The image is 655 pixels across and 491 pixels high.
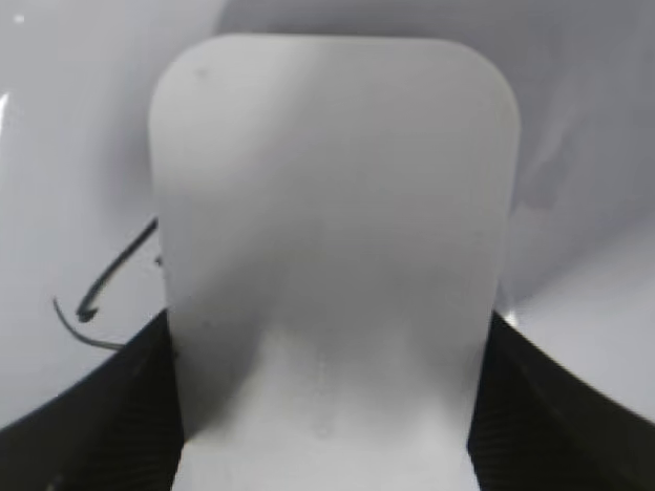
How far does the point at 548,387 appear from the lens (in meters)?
0.083

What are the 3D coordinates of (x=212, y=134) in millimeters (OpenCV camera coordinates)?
(-20, -19, 87)

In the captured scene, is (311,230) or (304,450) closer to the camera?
(311,230)

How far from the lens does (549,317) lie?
131mm

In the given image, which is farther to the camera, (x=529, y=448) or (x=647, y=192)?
(x=647, y=192)

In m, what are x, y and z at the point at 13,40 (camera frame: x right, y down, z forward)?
(-0.069, -0.045, 0.112)

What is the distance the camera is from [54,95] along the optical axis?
11.7 centimetres

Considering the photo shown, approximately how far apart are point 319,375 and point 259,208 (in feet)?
0.121

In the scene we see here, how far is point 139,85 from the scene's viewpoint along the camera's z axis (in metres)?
0.114

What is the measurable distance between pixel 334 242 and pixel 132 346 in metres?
0.041

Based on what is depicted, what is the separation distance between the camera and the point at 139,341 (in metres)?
0.098

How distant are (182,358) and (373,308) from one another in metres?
0.038

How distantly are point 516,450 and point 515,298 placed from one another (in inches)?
1.98

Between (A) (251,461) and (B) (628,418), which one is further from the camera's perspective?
(A) (251,461)

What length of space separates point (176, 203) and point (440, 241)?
0.048 meters

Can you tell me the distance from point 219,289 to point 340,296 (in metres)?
0.023

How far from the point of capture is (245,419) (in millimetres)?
110

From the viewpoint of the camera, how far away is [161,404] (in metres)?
0.093

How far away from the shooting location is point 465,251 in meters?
0.093

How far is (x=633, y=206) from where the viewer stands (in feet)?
0.376

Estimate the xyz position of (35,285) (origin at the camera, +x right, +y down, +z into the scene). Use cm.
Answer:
(-8.1, 1.1, 14.4)
